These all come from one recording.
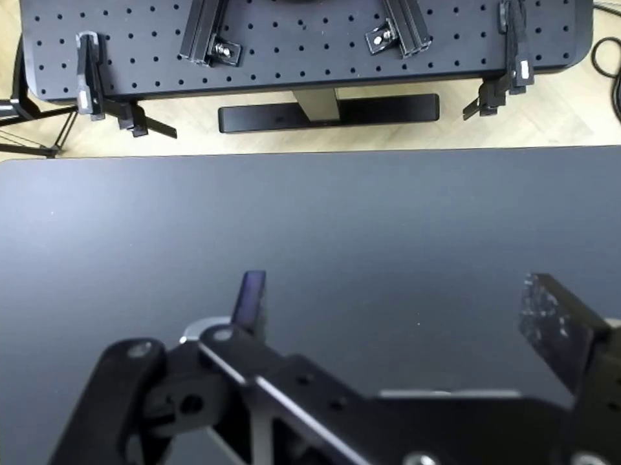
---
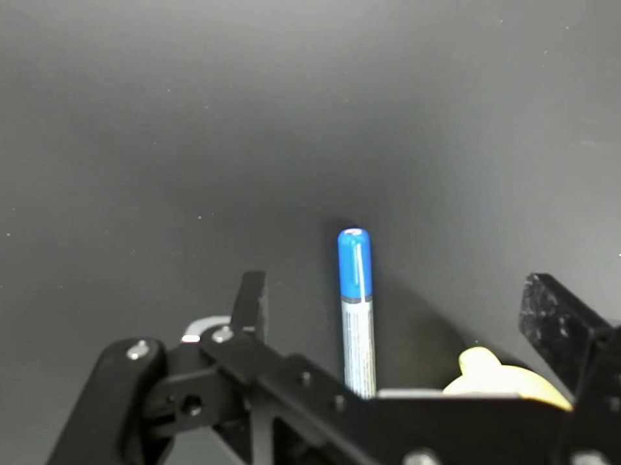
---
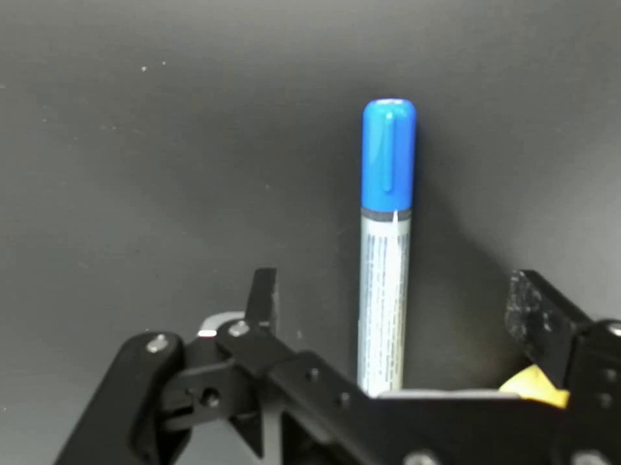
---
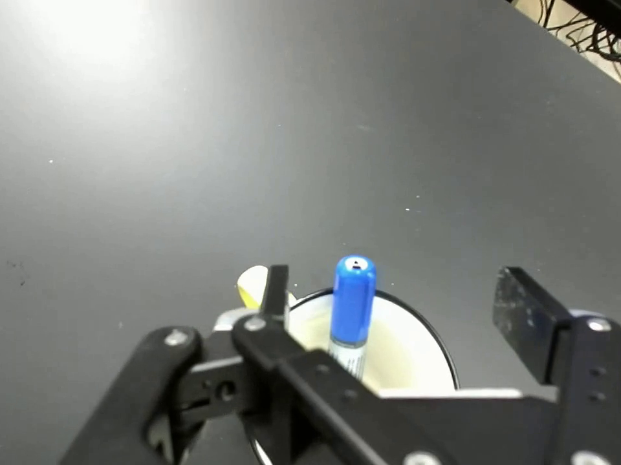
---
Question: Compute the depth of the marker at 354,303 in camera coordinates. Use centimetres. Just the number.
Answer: 18.1

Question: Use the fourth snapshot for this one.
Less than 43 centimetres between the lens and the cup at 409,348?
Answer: Yes

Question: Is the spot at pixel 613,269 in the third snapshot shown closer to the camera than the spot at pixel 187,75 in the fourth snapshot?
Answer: Yes

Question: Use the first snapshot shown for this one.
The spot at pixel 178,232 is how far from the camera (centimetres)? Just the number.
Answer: 60.4

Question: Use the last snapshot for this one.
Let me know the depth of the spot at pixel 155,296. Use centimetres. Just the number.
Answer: 29.3

